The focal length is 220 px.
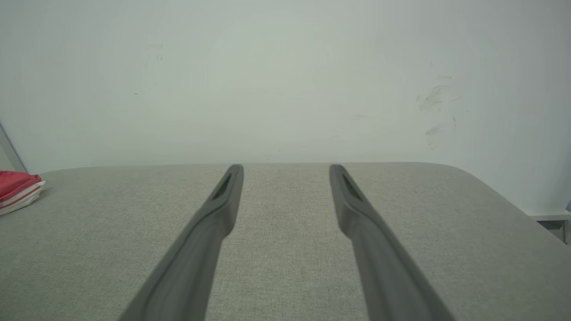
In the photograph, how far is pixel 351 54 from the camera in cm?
54.4

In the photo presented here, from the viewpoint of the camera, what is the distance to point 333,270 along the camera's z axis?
23.9 centimetres

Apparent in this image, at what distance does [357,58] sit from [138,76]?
2.013 feet

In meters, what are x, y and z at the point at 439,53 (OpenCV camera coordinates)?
(0.380, -0.260, 0.523)

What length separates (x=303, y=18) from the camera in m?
0.521

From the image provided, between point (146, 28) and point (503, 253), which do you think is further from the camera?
point (146, 28)

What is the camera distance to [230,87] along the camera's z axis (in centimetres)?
60.5

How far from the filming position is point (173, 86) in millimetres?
620

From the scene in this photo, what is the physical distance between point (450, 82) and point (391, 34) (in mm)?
199

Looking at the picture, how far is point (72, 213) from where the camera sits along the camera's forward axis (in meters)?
0.354

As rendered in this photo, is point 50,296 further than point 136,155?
No

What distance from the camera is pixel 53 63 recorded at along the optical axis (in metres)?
0.621

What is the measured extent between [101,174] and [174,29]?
40.8 cm

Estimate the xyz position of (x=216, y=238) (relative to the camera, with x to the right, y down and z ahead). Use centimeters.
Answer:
(-2.4, 2.8, 7.5)

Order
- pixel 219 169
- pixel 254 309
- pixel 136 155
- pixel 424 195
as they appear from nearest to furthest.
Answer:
pixel 254 309 < pixel 424 195 < pixel 219 169 < pixel 136 155

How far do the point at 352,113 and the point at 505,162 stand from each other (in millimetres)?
488

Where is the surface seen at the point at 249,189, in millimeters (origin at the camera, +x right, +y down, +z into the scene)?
(-65, 56, 392)

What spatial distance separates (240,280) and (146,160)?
2.200ft

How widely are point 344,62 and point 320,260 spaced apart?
48.6 cm

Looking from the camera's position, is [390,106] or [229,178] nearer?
[229,178]

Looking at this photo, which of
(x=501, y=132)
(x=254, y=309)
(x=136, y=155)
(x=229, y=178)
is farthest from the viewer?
(x=136, y=155)

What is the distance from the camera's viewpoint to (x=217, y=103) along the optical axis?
2.060 feet

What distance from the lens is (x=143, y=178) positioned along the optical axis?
1.521 ft
